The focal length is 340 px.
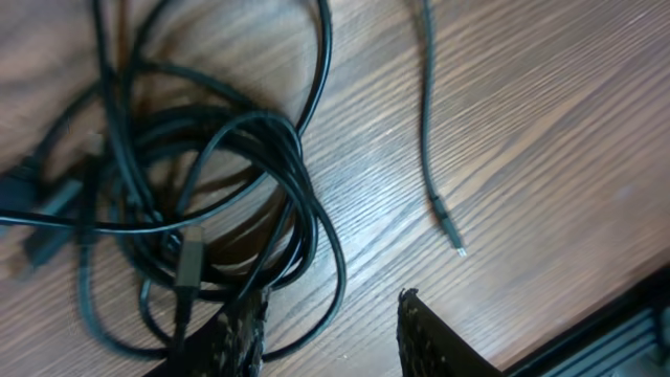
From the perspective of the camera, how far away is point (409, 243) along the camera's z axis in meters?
0.214

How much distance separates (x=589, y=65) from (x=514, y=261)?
0.443 feet

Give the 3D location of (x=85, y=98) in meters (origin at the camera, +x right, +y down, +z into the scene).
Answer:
(-0.104, -0.038, 0.140)

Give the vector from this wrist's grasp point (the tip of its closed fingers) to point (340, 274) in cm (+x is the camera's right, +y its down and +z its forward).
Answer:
(0.4, 1.5, 9.9)

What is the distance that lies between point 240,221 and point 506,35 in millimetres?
170

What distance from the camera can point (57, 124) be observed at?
0.464 ft

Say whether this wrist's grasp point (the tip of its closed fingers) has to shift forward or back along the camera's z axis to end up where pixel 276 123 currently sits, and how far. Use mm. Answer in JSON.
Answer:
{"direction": "forward", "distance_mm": 61}

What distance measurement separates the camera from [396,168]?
19.1cm

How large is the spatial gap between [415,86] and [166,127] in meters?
0.120

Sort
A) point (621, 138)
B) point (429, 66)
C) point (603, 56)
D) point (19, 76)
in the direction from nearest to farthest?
1. point (19, 76)
2. point (429, 66)
3. point (603, 56)
4. point (621, 138)

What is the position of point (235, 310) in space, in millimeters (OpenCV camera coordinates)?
(-23, 28, 78)

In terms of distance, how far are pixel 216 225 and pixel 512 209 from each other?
186 millimetres

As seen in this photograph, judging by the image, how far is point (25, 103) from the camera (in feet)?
0.446

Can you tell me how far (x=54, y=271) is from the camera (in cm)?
16.5

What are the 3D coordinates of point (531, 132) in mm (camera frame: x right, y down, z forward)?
(118, -34, 204)

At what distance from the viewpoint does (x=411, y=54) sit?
16.8cm

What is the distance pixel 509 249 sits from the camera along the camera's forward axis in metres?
0.240

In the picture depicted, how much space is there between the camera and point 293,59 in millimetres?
155

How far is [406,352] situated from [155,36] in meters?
0.148

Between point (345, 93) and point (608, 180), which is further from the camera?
point (608, 180)

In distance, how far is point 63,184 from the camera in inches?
5.85

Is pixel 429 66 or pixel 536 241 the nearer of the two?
pixel 429 66

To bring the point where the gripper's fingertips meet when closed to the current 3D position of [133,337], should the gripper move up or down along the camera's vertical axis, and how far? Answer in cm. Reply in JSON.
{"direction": "down", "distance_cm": 5.0}

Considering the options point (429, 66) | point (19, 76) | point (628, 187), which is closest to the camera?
point (19, 76)

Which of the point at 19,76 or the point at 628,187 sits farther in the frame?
the point at 628,187

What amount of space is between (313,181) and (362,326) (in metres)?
0.115

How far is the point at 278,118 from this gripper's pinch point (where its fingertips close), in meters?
0.092
